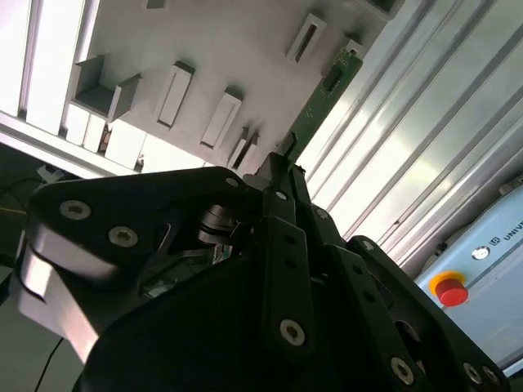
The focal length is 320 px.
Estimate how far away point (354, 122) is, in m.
0.303
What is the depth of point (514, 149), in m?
0.309
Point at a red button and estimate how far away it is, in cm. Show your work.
Location: (451, 293)
Edges: (445, 279), (458, 305)
Size in the image = √((458 - 445)² + (305 - 279)²) = 29 px
Real size ≈ 3.0 cm
Distance = focal length · real size / size in the image = 320 · 3.0 / 29 = 33.1 cm
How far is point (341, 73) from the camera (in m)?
0.157
